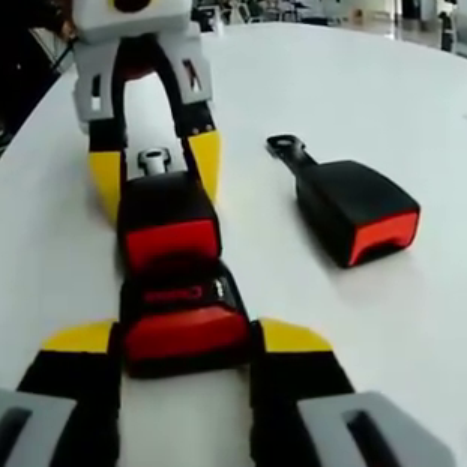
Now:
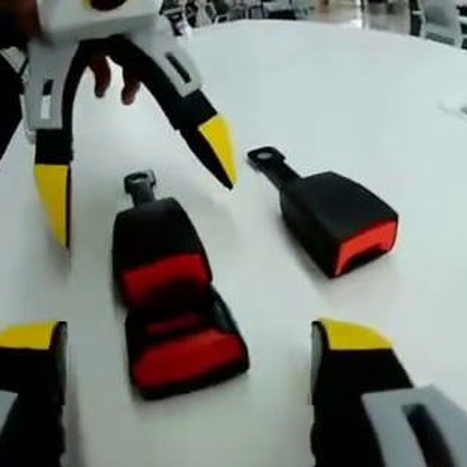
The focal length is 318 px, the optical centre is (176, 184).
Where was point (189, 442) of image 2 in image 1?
[172, 427]
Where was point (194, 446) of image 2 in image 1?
[176, 433]
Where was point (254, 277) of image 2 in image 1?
[263, 259]
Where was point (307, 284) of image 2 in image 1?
[318, 272]
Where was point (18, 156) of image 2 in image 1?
[37, 131]
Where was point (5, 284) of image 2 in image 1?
[5, 246]
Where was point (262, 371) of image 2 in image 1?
hidden
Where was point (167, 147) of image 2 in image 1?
hidden
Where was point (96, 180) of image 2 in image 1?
hidden
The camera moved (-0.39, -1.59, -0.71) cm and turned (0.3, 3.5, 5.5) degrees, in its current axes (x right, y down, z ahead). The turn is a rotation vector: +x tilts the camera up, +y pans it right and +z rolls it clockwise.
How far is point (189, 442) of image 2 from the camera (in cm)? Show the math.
Same point in image 1: (172, 427)
Lens distortion: too large to triangulate
Depth by eye: about 10.0 cm
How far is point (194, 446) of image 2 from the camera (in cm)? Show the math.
Same point in image 1: (176, 433)
Lens distortion: too large to triangulate
Depth by eye: about 9.8 cm
